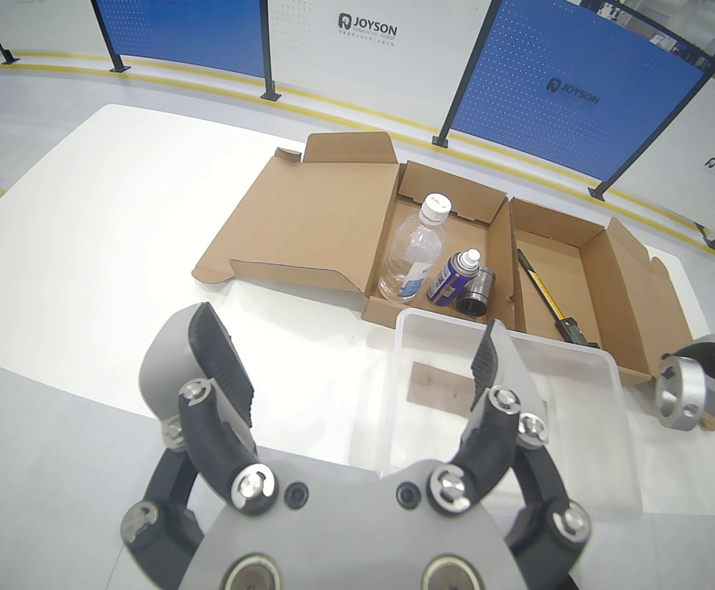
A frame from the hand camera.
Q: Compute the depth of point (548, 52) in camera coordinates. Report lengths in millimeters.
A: 1559 millimeters
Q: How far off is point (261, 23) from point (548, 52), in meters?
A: 1.971 meters
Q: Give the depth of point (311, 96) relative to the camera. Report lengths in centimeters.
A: 219.0 centimeters
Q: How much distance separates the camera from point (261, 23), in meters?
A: 1.777 meters
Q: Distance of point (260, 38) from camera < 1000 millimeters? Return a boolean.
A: False
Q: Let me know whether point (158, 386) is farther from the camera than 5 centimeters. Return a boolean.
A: True
